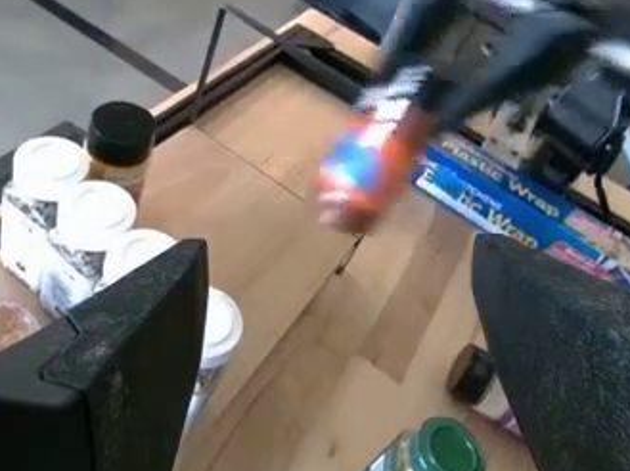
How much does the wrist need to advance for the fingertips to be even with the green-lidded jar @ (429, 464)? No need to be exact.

about 18 cm

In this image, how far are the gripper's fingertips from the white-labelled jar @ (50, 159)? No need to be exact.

about 31 cm

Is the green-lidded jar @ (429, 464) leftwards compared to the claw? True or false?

false

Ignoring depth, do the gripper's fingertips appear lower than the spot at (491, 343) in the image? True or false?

false

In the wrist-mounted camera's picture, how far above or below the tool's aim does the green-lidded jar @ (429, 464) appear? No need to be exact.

down 24 cm

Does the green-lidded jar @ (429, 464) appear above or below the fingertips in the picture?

below

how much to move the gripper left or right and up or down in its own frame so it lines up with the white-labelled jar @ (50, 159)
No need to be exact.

left 15 cm, down 8 cm

